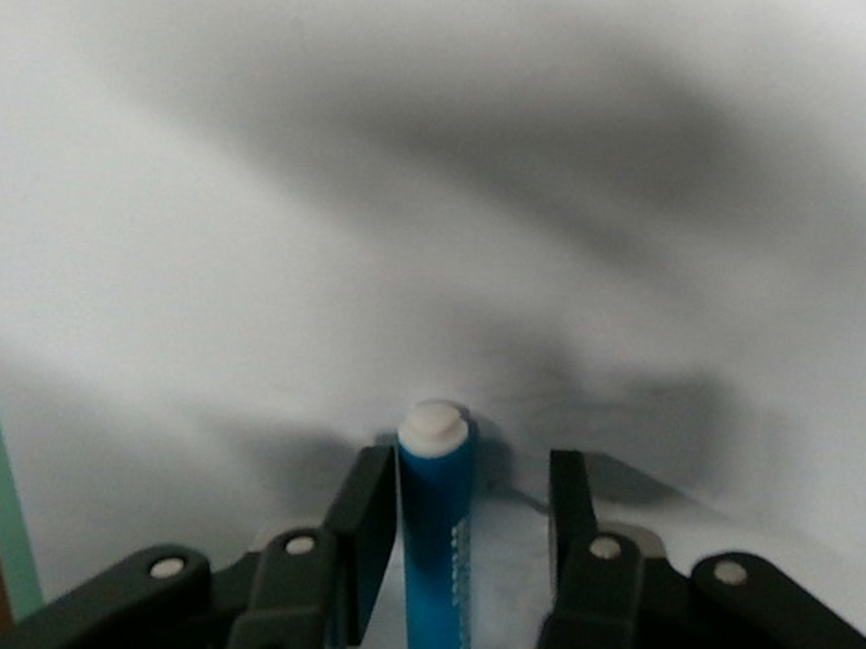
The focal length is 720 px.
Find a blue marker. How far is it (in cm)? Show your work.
Pixel: (436, 525)
Edge pixels: (403, 537), (468, 537)
Span in the image = 468 - 403 = 65 px
True span: about 1.5 cm
Depth = focal length * true span / span in the image = 720 * 1.5 / 65 = 16.6 cm
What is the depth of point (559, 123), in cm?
14.3
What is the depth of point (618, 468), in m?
0.163
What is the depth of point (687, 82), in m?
0.139
